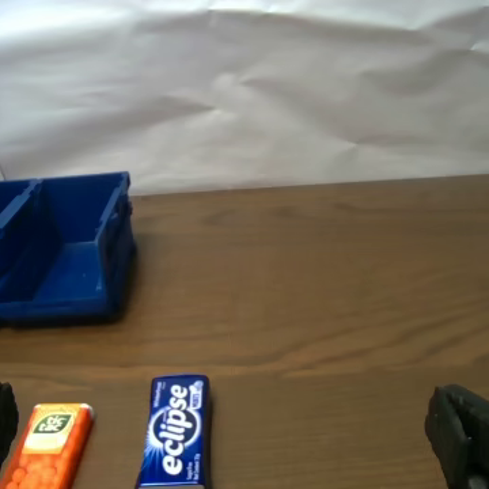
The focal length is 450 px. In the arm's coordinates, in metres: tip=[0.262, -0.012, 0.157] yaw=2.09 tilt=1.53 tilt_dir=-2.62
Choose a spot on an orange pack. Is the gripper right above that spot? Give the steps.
Orange pack: at (45, 442)
Where the gripper would land: below the picture
Error right in the picture ≈ -0.118 m
Error up in the picture ≈ 0.095 m
Picture right, in the arm's axes = (cos(yaw), sin(yaw)) = (cos(2.09), sin(2.09)) = (-0.496, 0.868)
Picture up, in the arm's axes = (-sin(yaw), cos(yaw)) = (-0.868, -0.496)
Move = error right × picture right + error up × picture up = -0.118 × (-0.496, 0.868) + 0.095 × (-0.868, -0.496) = (-0.024, -0.150) m
Goal = tip + move = (0.262, -0.012) + (-0.024, -0.150) = (0.238, -0.162) m
Length of the move = √((-0.024)² + (-0.150)²) = 0.152 m
Lined up (within 0.02 m)? 0.152 ≥ 0.02, so no
